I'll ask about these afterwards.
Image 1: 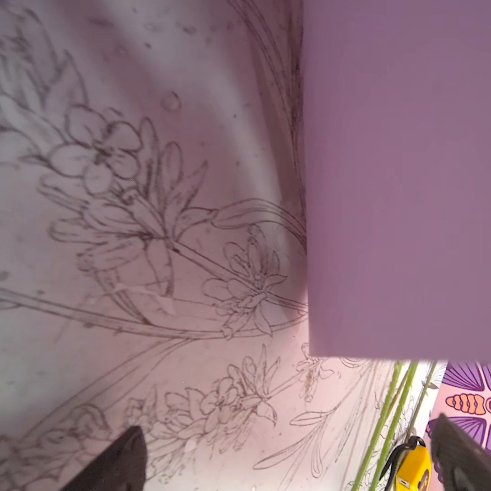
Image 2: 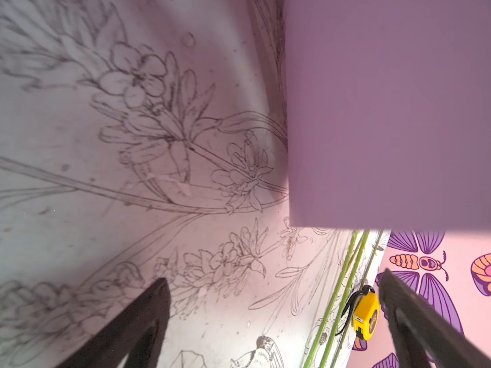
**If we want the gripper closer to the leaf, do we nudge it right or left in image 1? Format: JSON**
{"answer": "left"}

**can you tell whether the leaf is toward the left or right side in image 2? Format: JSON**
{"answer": "left"}

